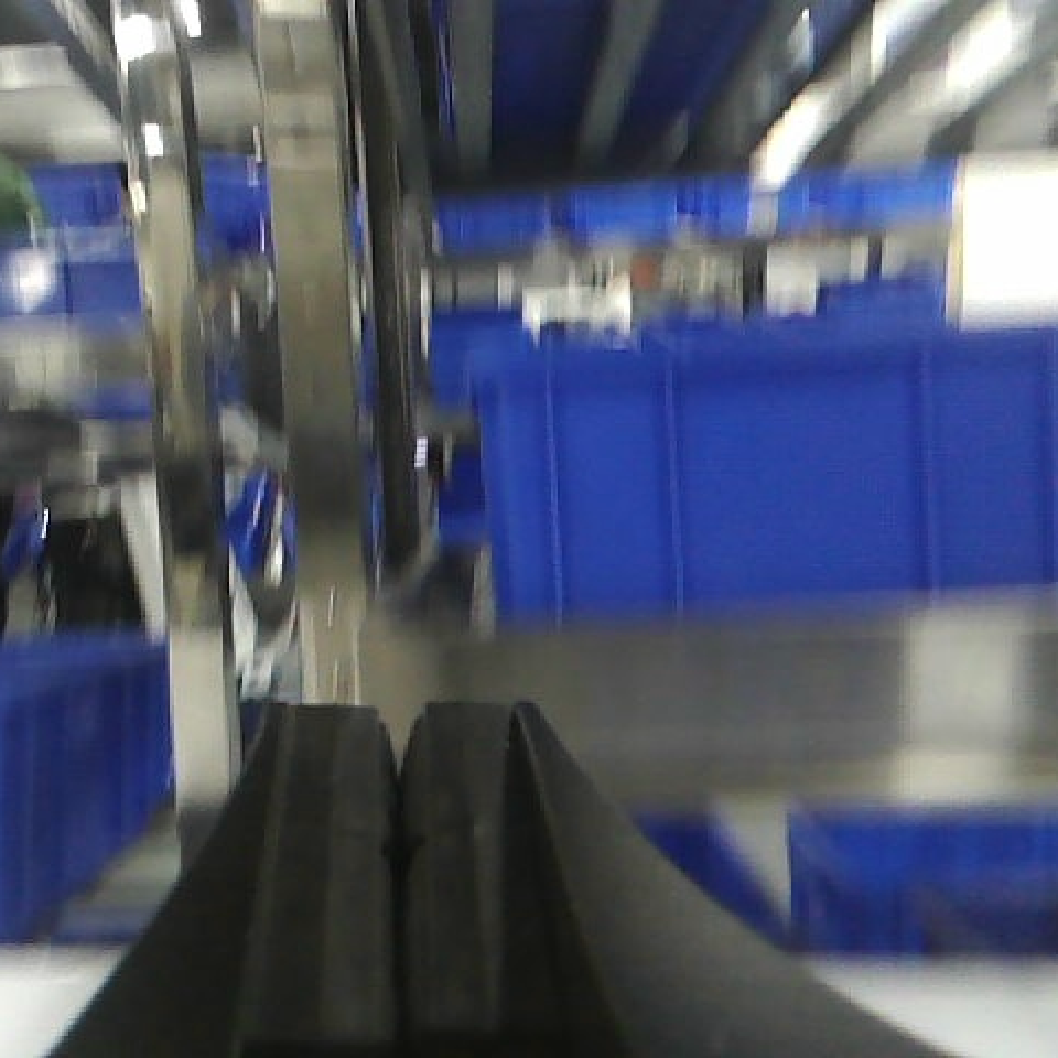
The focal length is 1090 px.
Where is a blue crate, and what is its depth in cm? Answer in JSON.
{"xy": [708, 468], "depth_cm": 60.8}
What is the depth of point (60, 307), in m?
1.114
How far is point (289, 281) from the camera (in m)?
0.707
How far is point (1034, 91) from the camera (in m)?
1.334
